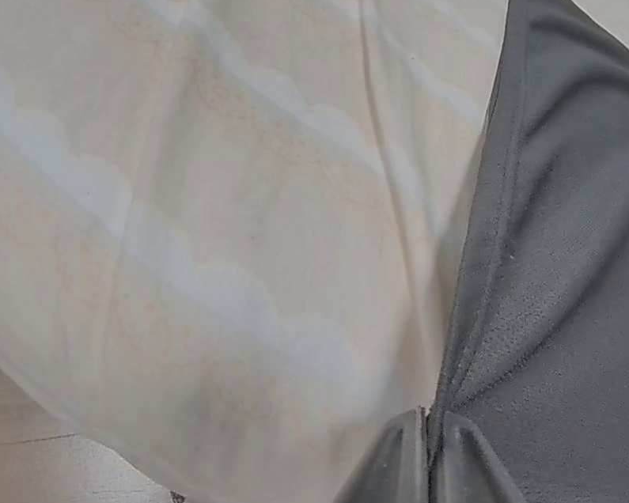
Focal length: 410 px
Find the distance between pixel (270, 149) and the camera. Report lengths in millimeters. Digits only.
=> 144
Report the depth difference of pixel (379, 190) with respect to pixel (131, 250). Report lengths in millimeters. Digits only.
=> 33
Tell me which of pixel (530, 189) and pixel (206, 208) sits nearer to the lens.
=> pixel (206, 208)
